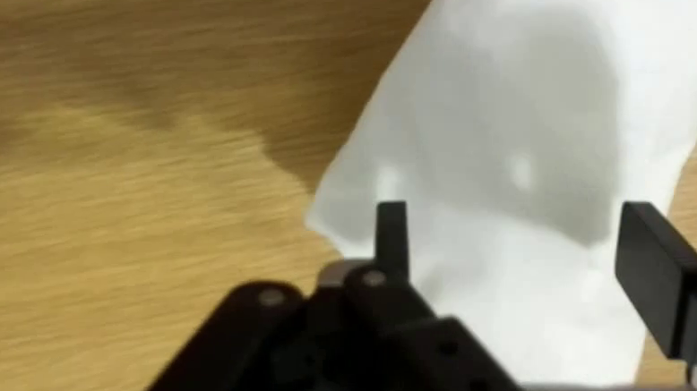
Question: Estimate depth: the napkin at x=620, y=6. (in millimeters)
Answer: 169

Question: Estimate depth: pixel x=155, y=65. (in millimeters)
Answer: 197

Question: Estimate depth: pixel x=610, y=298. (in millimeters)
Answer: 186

